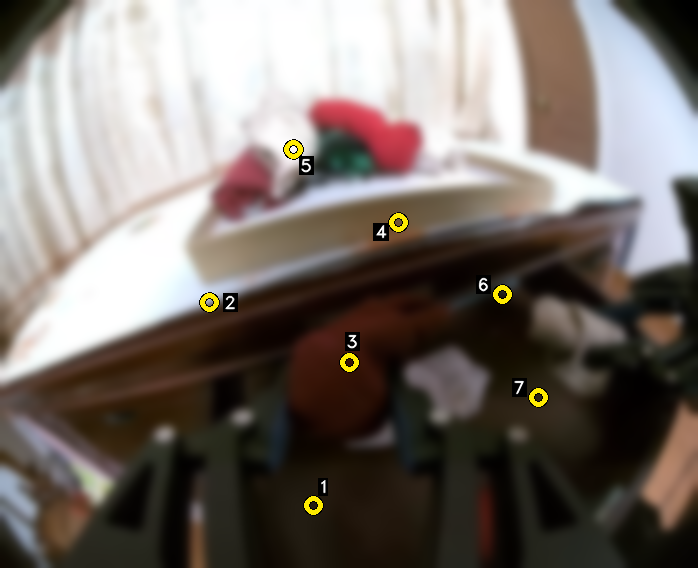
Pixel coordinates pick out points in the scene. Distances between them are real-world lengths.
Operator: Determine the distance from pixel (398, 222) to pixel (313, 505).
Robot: About 22 cm apart.
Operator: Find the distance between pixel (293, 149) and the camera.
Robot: About 23 cm.
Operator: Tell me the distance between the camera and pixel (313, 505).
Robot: It's roughly 16 cm from the lens.
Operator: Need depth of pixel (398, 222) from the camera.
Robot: About 16 cm from the camera.
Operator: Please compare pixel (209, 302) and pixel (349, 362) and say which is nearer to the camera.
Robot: I'd say pixel (349, 362).
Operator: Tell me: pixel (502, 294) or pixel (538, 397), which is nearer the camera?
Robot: That would be pixel (538, 397).
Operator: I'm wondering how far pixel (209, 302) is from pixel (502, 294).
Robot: Somewhere around 36 cm.
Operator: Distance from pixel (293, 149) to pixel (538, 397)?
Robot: I get 34 cm.
